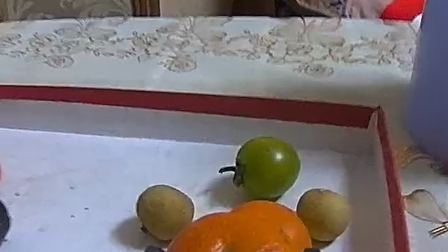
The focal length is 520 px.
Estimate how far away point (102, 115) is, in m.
0.353
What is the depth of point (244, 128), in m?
0.337
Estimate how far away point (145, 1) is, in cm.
107.4
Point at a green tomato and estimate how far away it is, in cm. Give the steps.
Location: (267, 164)
Opposite edges: (241, 145), (289, 189)
Apparent size = √((289 − 241)² + (189 − 145)²) = 65 px
Actual size ≈ 3.6 cm
Distance = focal length × actual size ÷ apparent size = 520 × 3.6 ÷ 65 = 28.8 cm
